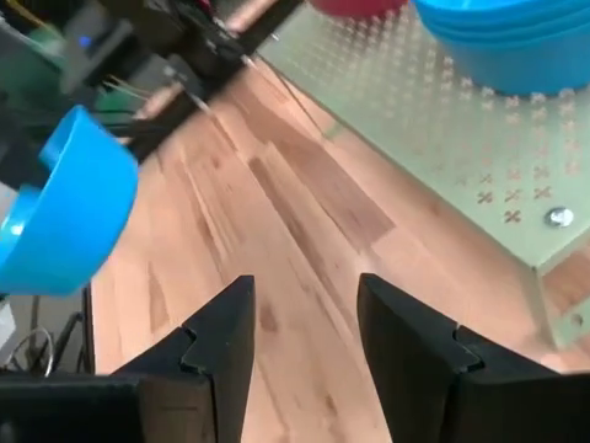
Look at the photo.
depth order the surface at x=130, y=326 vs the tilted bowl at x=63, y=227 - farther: the surface at x=130, y=326
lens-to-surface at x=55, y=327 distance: 239.3 cm
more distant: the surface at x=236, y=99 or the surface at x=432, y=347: the surface at x=236, y=99
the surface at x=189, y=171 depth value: 61.7 cm
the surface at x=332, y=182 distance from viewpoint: 43.8 cm
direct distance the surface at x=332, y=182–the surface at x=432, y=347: 37.7 cm
